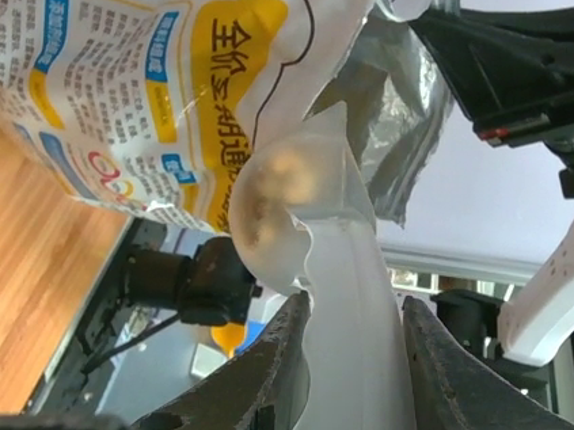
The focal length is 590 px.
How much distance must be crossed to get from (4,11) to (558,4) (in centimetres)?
59.5

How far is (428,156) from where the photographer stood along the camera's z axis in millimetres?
395

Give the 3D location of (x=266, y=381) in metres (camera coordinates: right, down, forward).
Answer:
(-0.003, 0.026, 0.092)

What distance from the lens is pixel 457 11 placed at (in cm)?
33.5

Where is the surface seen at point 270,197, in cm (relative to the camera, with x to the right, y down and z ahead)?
(-0.4, -0.5, 18.8)

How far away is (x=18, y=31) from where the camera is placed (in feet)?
0.946

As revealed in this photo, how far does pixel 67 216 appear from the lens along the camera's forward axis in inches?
21.23

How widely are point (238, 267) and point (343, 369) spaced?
499 mm

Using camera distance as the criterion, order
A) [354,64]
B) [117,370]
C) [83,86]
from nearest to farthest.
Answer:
[83,86]
[354,64]
[117,370]

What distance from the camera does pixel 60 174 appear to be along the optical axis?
1.190 ft

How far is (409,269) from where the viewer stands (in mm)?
977

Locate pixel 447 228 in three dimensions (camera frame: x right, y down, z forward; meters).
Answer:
(0.265, 0.022, 0.944)

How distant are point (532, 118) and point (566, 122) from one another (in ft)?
0.067

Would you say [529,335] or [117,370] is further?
[117,370]

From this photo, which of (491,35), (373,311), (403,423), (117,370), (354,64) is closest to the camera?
(403,423)

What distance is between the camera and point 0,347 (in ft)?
1.529

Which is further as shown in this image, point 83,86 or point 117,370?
point 117,370

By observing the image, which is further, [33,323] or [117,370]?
[117,370]

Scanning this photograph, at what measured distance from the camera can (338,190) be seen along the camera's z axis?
0.582 ft

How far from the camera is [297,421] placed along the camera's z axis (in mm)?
104

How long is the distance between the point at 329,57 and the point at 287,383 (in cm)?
17.4

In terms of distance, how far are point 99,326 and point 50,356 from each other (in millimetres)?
73

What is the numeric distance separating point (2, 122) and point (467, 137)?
622 millimetres
